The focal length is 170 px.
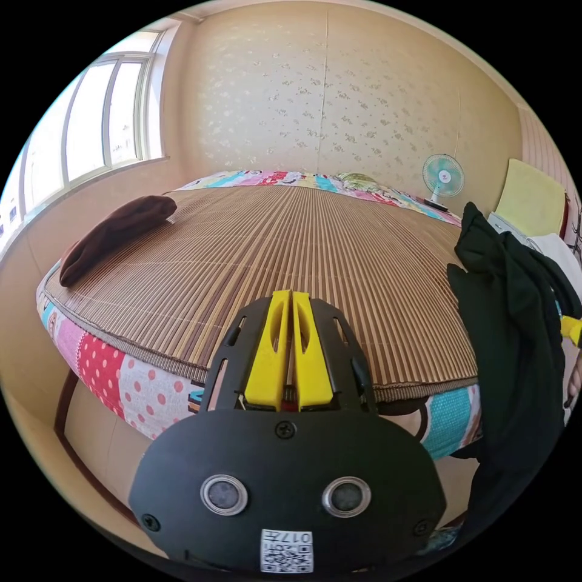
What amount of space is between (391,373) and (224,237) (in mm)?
427

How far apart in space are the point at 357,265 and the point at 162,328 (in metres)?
0.349

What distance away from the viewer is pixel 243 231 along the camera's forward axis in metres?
0.408

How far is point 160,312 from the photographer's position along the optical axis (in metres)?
0.204

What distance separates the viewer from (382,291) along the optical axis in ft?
0.897

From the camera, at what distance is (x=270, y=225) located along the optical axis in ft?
1.434

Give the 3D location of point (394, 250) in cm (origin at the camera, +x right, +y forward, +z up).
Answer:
(27.1, 40.5, 12.8)

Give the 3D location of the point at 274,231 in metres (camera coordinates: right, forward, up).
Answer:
(-0.048, 0.410, 0.165)

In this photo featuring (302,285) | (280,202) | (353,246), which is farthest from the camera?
(280,202)

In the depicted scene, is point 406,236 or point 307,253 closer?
point 307,253

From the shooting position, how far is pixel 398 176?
1.384m

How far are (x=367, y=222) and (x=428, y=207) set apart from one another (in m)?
1.343

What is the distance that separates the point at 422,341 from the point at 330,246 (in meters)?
0.269

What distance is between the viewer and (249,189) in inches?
32.37

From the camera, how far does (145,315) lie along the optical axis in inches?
7.70

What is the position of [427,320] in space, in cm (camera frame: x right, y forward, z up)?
(22.2, 23.1, -3.8)

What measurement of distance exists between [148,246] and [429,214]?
5.077 ft

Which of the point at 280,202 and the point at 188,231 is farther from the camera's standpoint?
the point at 280,202

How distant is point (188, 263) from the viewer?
297 millimetres

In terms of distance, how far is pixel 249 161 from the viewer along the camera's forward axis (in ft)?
4.885

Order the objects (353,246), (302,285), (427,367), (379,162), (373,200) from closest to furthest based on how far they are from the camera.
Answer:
(427,367) < (302,285) < (353,246) < (373,200) < (379,162)

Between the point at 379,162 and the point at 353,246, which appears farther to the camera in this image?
the point at 379,162

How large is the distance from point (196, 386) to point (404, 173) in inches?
90.63
